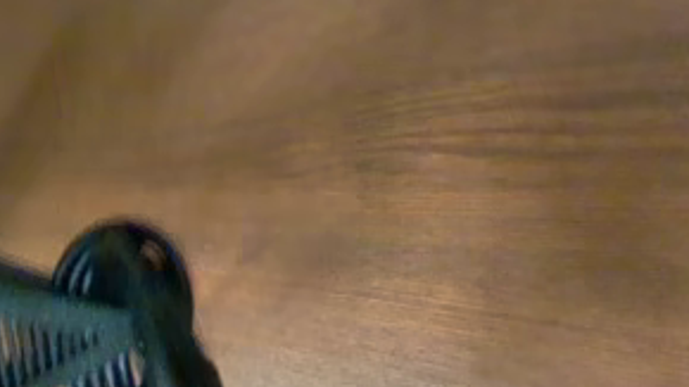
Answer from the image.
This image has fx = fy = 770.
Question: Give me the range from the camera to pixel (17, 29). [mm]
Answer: around 791 millimeters

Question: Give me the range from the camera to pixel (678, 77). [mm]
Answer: around 322 millimeters

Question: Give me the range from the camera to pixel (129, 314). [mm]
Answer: around 273 millimeters

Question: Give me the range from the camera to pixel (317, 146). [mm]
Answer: around 442 millimeters

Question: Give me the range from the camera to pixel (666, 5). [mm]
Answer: around 332 millimeters

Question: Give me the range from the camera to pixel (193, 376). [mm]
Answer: around 253 millimeters

